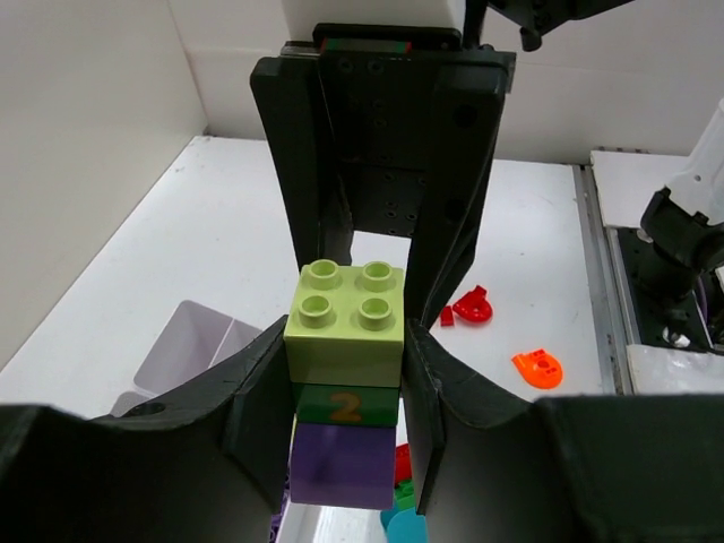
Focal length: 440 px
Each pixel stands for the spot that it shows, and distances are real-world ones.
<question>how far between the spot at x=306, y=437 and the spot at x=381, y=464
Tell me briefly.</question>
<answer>Somewhere around 2.4 cm.</answer>
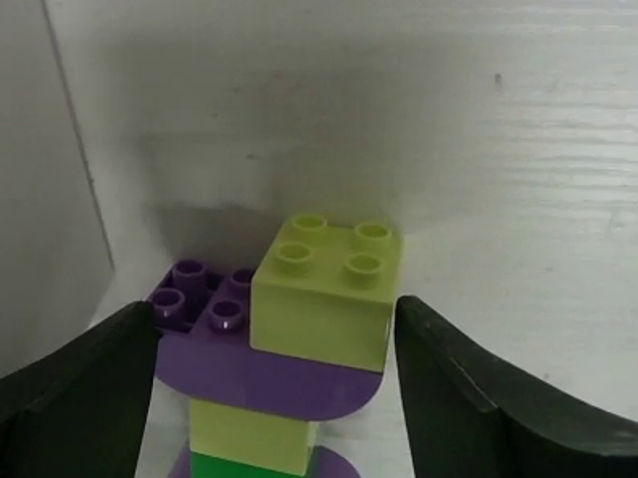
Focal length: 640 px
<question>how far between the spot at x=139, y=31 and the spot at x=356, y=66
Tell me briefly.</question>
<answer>Somewhere around 5.0 cm.</answer>
